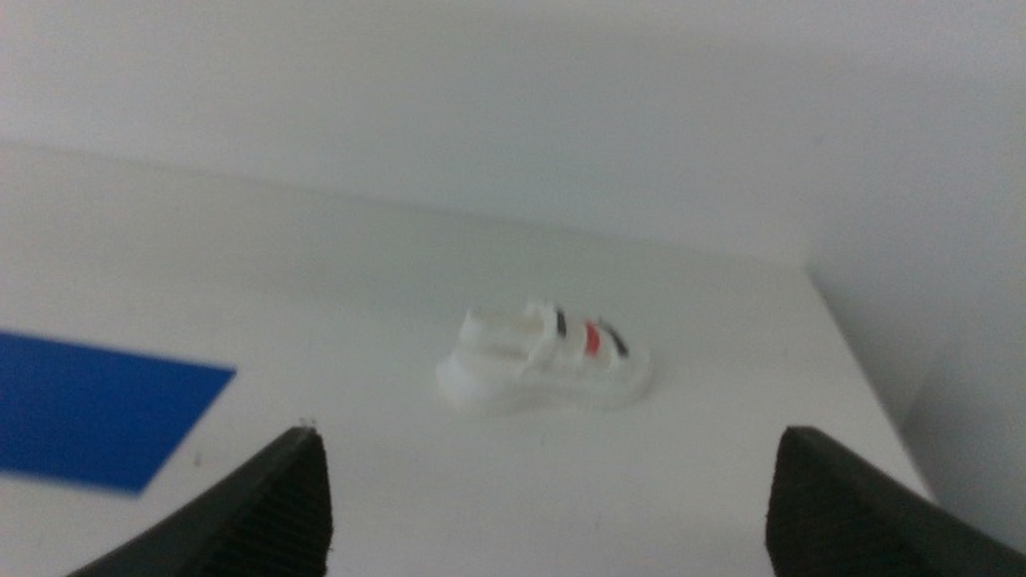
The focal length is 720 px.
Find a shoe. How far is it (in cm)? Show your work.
Position in the image: (541, 361)
Endpoints: (444, 359), (647, 353)
Apparent size = √((647 - 444)² + (359 - 353)²) = 203 px
Real size ≈ 12.9 cm
Depth = focal length × real size / apparent size = 720 × 12.9 / 203 = 45.8 cm
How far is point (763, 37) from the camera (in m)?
0.568
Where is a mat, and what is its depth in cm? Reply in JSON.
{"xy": [96, 407], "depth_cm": 36.8}
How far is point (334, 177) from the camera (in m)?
0.649
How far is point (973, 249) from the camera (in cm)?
63.4
